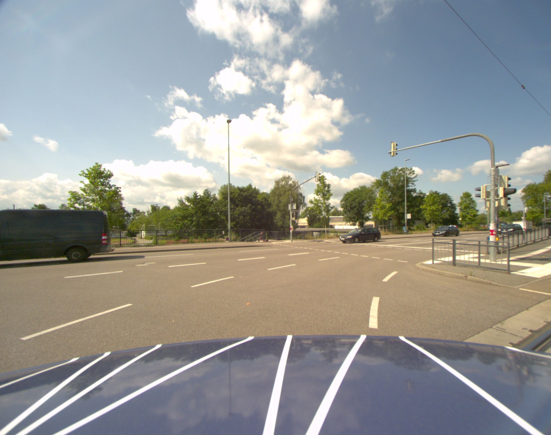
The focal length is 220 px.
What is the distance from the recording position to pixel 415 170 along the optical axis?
50528 millimetres

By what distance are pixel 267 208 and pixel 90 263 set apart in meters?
43.9

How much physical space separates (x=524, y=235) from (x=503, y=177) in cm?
815

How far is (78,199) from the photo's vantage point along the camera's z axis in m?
18.2

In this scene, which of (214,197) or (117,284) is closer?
(117,284)

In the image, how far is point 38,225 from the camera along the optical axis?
35.8 ft

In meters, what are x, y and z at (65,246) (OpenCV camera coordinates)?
(-10.05, 1.42, 11.23)

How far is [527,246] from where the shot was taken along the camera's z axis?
1215cm

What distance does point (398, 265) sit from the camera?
8743mm

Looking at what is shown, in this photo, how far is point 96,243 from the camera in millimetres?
11809

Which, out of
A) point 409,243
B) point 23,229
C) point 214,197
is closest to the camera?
point 23,229

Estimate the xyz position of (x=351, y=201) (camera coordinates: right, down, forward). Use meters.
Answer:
(22.03, -4.70, 61.46)

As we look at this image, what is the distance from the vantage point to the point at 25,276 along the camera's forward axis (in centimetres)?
873

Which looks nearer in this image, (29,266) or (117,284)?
(117,284)

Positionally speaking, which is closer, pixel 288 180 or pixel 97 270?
pixel 97 270

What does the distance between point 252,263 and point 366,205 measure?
2145 inches

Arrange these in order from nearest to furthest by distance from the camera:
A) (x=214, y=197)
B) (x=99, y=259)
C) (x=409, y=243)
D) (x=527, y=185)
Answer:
(x=99, y=259)
(x=409, y=243)
(x=214, y=197)
(x=527, y=185)

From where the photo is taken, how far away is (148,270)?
9.15 meters

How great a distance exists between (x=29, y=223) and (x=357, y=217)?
61086 millimetres

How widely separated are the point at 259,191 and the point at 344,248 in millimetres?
56362

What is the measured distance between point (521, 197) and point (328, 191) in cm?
8266

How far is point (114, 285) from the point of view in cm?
688

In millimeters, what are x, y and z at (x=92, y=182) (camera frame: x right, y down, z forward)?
(-13899, -2605, 17861)
